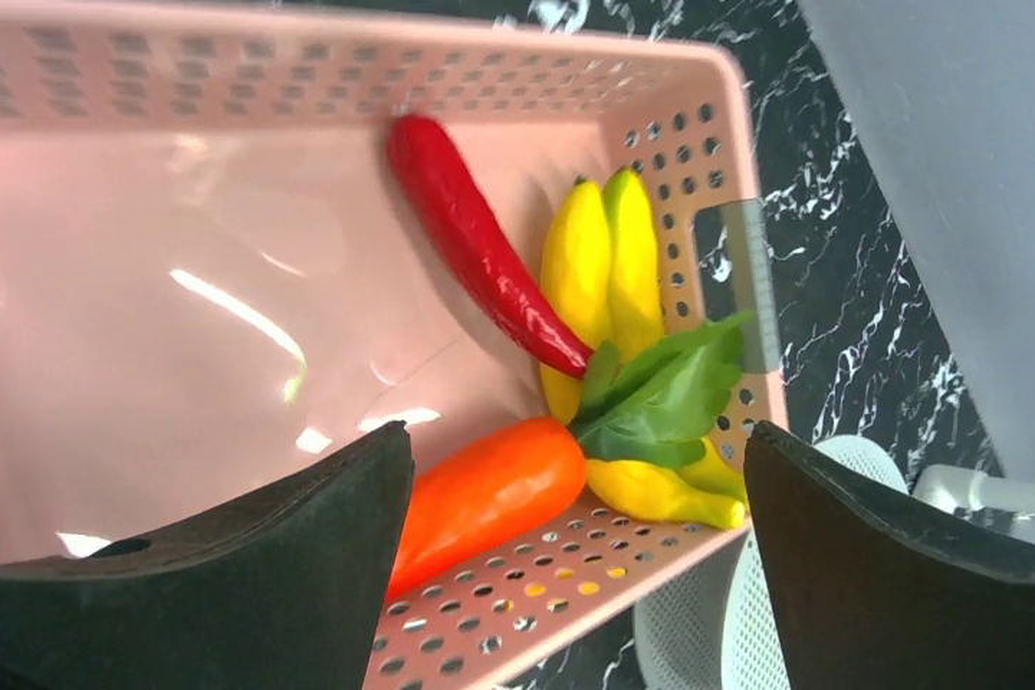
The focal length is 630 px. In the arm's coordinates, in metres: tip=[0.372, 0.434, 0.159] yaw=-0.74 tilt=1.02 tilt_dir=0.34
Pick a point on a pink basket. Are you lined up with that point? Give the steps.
Pink basket: at (191, 288)
Spot straight below the gripper: (376, 393)
Offset right in the image ≈ -0.065 m
Offset up in the image ≈ 0.040 m
Image right, in the arm's axes = (cos(yaw), sin(yaw)) = (cos(-0.74), sin(-0.74)) = (0.738, -0.674)
Image up, in the arm's axes = (-sin(yaw), cos(yaw)) = (0.674, 0.738)
Move = offset right × image right + offset up × image up = -0.065 × (0.738, -0.674) + 0.040 × (0.674, 0.738) = (-0.021, 0.073) m
Target = tip + move = (0.372, 0.434) + (-0.021, 0.073) = (0.351, 0.507) m
Length of the move = √((-0.021)² + 0.073²) = 0.076 m
Lined up (within 0.02 m)? 0.076 ≥ 0.02, so no
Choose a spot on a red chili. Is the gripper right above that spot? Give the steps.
Red chili: at (479, 245)
Spot straight below the gripper: (376, 393)
Offset right in the image ≈ 0.029 m
Offset up in the image ≈ 0.059 m
Image right, in the arm's axes = (cos(yaw), sin(yaw)) = (cos(-0.74), sin(-0.74)) = (0.738, -0.674)
Image up, in the arm's axes = (-sin(yaw), cos(yaw)) = (0.674, 0.738)
Move = offset right × image right + offset up × image up = 0.029 × (0.738, -0.674) + 0.059 × (0.674, 0.738) = (0.061, 0.024) m
Target = tip + move = (0.372, 0.434) + (0.061, 0.024) = (0.433, 0.458) m
Length of the move = √(0.061² + 0.024²) = 0.066 m
Lined up (within 0.02 m)? 0.066 ≥ 0.02, so no
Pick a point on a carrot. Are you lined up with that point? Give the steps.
Carrot: at (485, 490)
Spot straight below the gripper: (376, 393)
Offset right in the image ≈ 0.027 m
Offset up in the image ≈ -0.037 m
Image right, in the arm's axes = (cos(yaw), sin(yaw)) = (cos(-0.74), sin(-0.74)) = (0.738, -0.674)
Image up, in the arm's axes = (-sin(yaw), cos(yaw)) = (0.674, 0.738)
Move = offset right × image right + offset up × image up = 0.027 × (0.738, -0.674) + (-0.037) × (0.674, 0.738) = (-0.005, -0.046) m
Target = tip + move = (0.372, 0.434) + (-0.005, -0.046) = (0.367, 0.388) m
Length of the move = √((-0.005)² + (-0.046)²) = 0.046 m
Lined up (within 0.02 m)? 0.046 ≥ 0.02, so no
